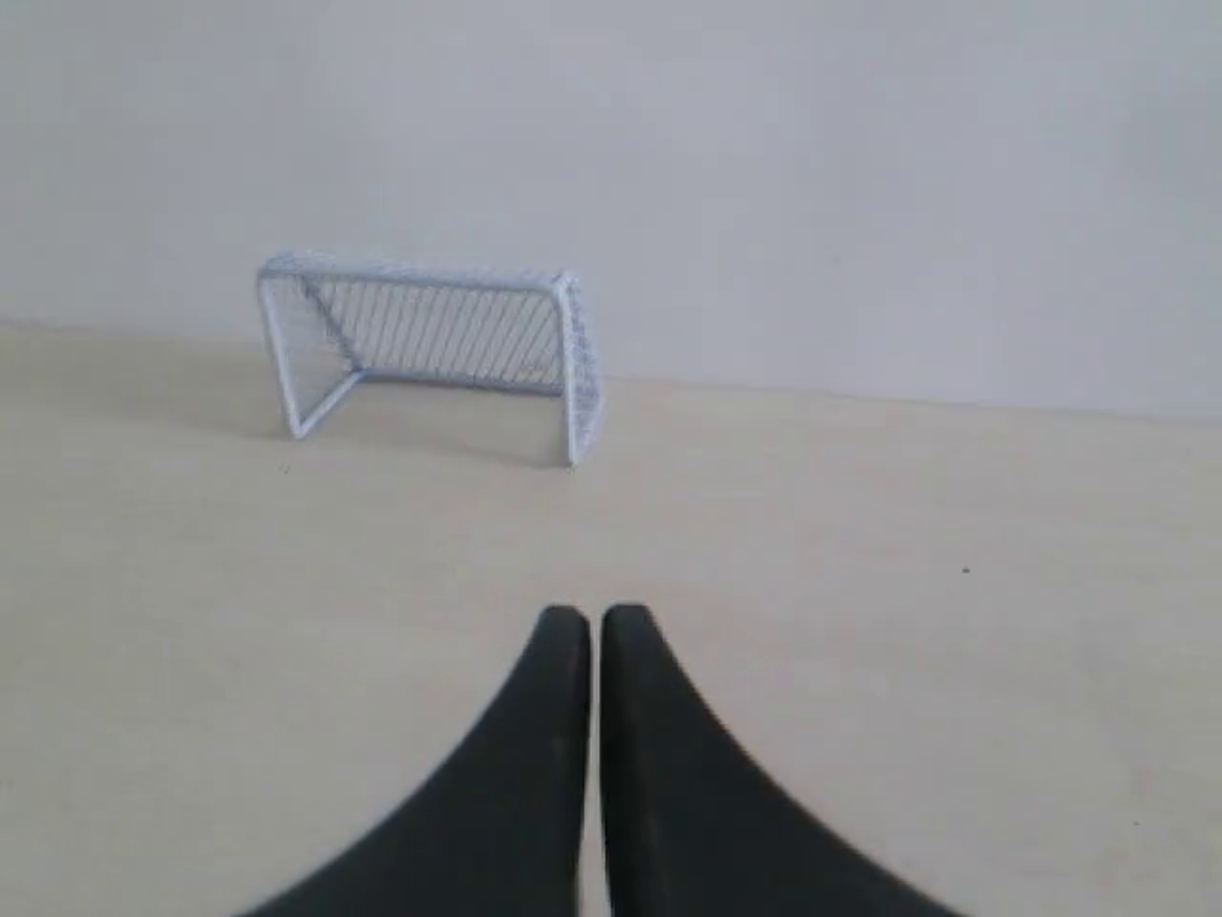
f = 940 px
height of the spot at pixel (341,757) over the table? Approx. 0.0 cm
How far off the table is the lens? Approx. 34.2 cm
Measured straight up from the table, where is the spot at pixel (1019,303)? Approx. 7.8 cm
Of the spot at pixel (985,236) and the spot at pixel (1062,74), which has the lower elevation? The spot at pixel (985,236)
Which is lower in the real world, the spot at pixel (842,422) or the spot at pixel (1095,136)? The spot at pixel (842,422)
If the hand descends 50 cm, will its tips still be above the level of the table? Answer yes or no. No
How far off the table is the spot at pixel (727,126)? Approx. 19.0 cm
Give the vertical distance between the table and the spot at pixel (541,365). Approx. 2.2 cm
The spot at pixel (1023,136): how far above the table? Approx. 18.5 cm
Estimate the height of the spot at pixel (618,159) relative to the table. Approx. 16.8 cm
